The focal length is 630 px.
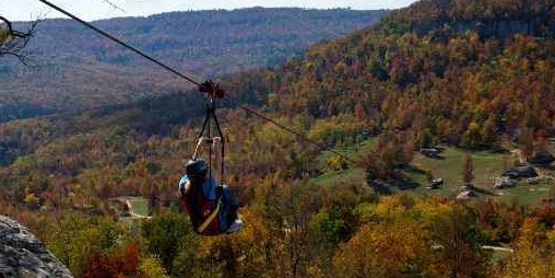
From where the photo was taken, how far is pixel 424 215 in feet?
211

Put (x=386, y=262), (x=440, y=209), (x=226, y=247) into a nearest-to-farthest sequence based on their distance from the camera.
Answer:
(x=386, y=262), (x=226, y=247), (x=440, y=209)

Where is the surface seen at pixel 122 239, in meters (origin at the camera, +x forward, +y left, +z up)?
(45.40, 11.43, -7.38)

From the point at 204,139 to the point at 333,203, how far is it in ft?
195

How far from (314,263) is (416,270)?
1054cm

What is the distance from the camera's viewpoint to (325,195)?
263 feet

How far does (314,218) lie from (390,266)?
19182 mm

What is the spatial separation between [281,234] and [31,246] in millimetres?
30575

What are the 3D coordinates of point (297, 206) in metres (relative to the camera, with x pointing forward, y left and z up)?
(36.16, -1.05, -3.80)

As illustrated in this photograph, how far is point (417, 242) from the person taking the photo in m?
44.8

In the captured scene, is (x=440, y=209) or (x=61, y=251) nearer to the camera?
(x=61, y=251)

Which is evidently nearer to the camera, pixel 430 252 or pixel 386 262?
pixel 386 262

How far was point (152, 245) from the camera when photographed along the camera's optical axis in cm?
4009

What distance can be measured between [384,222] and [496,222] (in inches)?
1337

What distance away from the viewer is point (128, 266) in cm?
2938

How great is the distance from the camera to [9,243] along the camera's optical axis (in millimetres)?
11160

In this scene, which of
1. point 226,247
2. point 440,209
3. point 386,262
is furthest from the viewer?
point 440,209

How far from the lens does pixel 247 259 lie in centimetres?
4156

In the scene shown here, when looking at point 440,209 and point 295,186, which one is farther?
point 440,209

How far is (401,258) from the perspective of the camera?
134 ft

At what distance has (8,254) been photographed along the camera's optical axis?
10580 mm

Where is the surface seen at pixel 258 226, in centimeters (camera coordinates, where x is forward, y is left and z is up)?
(4291, 140, -588)

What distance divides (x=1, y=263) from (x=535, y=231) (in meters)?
63.9
